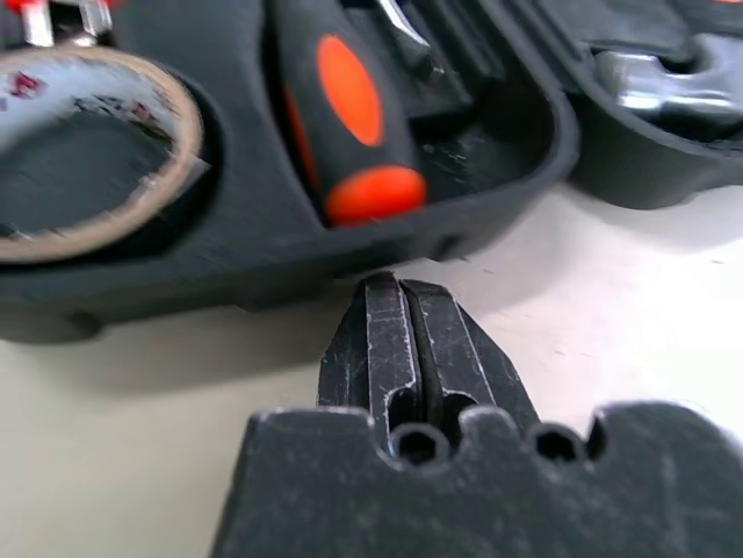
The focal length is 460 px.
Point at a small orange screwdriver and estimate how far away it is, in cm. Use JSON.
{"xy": [346, 115], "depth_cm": 9.7}
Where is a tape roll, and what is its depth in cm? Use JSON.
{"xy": [50, 84], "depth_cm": 9.5}
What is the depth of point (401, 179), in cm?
9.3
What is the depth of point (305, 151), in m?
0.099
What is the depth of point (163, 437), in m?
0.090
